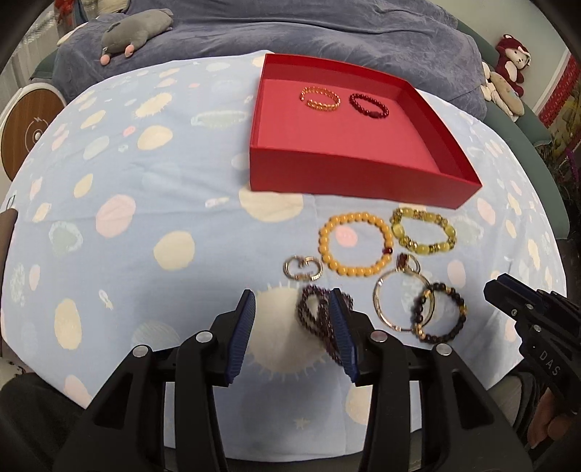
From the viewpoint of this photo, the spot at (411, 268) is 17.1cm away.
The spot at (428, 100) has a depth from the camera of 37.9cm.
The camera's distance to the spot at (188, 178) comes out to 18.7cm.
The camera depth at the spot at (366, 347) is 7.3cm.
The distance of the spot at (411, 268) from the spot at (416, 350) is about 11.5cm.
Given the spot at (275, 395) and the spot at (416, 350), the farther one from the lens is the spot at (275, 395).
The distance separating the spot at (366, 347) and the spot at (357, 346) is roughly 0.4cm.
The distance from the spot at (188, 178) to the spot at (428, 100) is 53.2cm.
